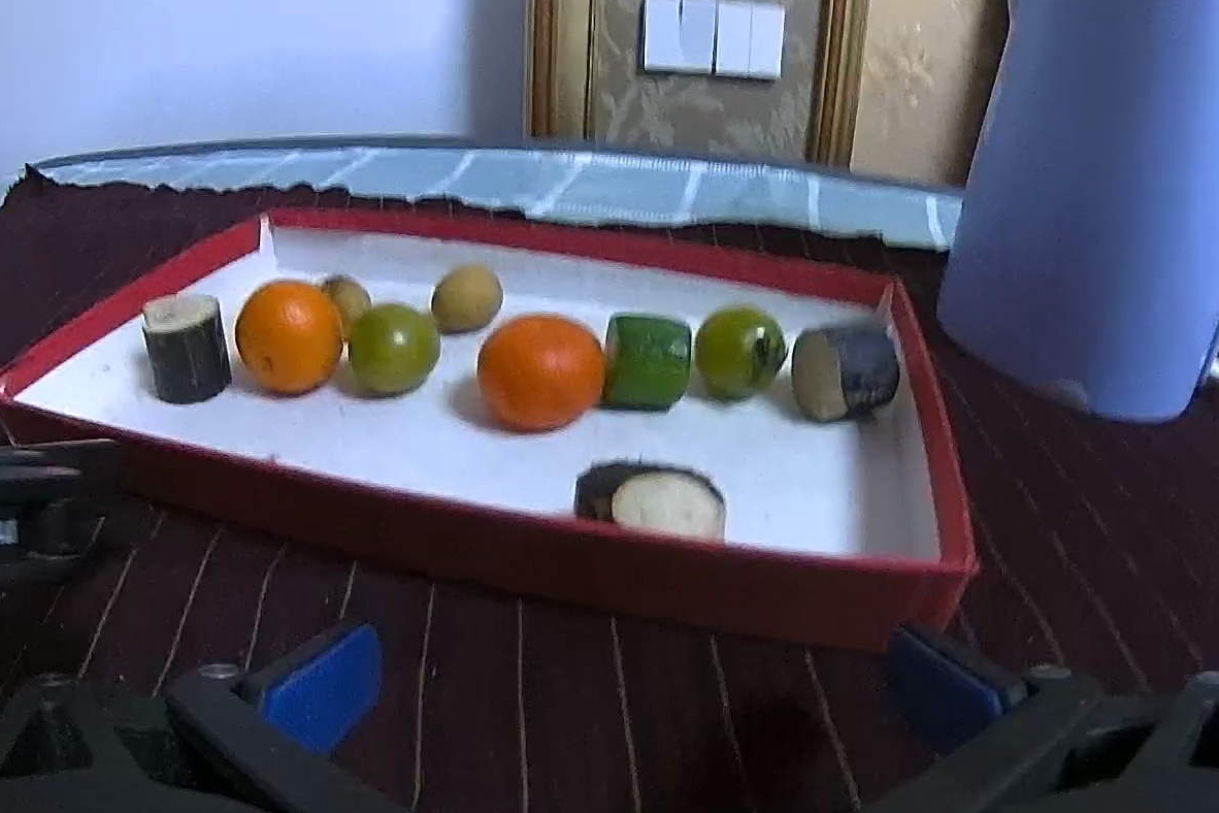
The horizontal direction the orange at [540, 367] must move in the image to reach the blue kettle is right.
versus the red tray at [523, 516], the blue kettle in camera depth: farther
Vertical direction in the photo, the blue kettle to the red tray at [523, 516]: down.
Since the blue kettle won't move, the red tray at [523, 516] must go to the right in the image to meet it.
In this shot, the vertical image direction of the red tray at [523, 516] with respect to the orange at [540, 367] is down.
